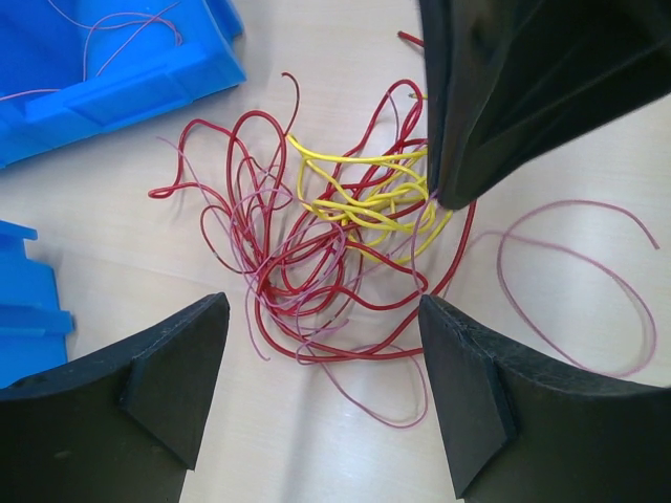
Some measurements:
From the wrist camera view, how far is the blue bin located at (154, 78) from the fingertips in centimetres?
19.7 cm.
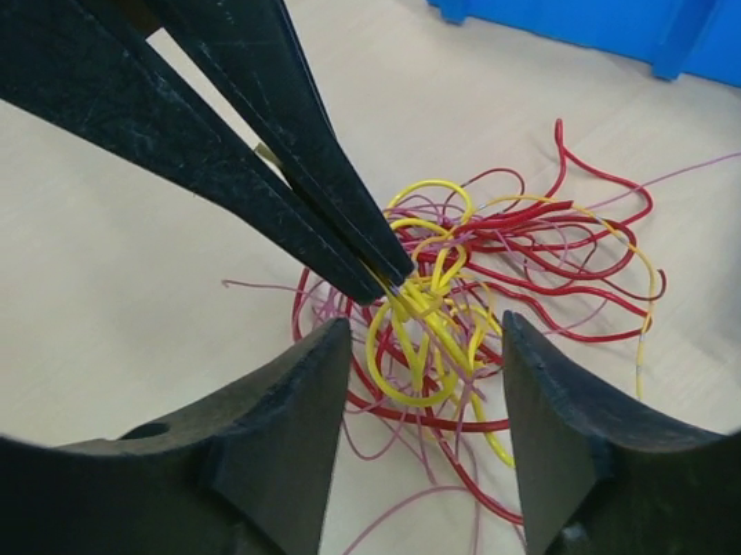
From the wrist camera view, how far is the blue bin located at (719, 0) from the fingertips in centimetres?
23.2 cm.
